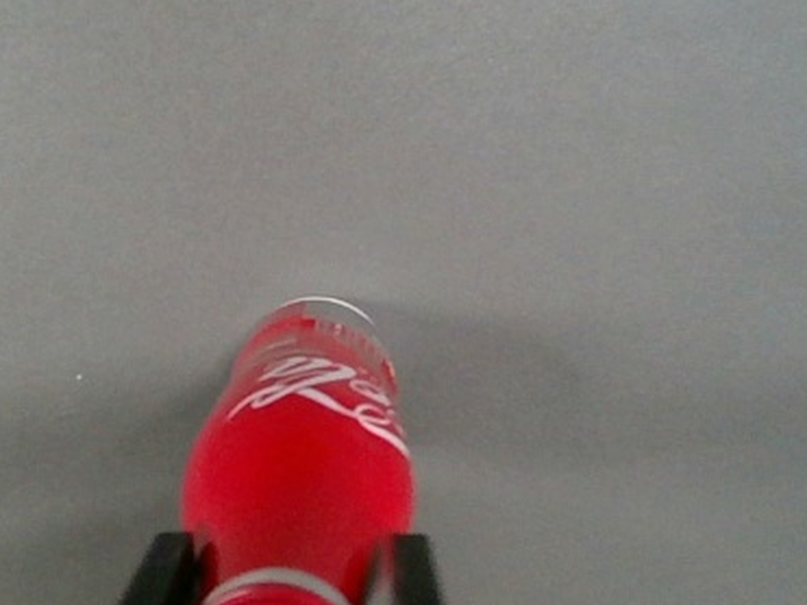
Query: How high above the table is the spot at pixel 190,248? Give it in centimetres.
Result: about 0.0 centimetres
